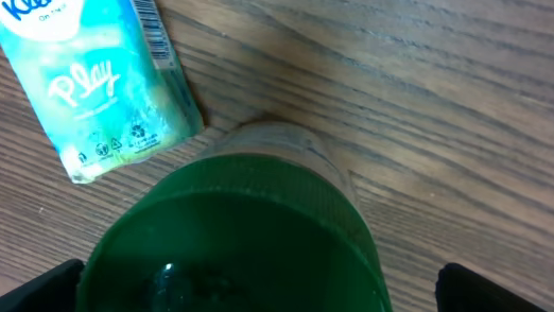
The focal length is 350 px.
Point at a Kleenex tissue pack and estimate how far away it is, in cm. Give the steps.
Location: (71, 12)
Endpoints: (25, 89), (163, 26)
Apparent size = sqrt((163 - 25)^2 + (89 - 26)^2) = 152 px
Real size: about 5.3 cm
Depth = focal length * real size / apparent size = 350 * 5.3 / 152 = 12.2 cm
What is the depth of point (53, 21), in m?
0.114
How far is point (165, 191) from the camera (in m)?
0.065
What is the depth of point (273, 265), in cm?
6.4
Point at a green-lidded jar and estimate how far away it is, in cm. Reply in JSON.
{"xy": [235, 262], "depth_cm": 6.5}
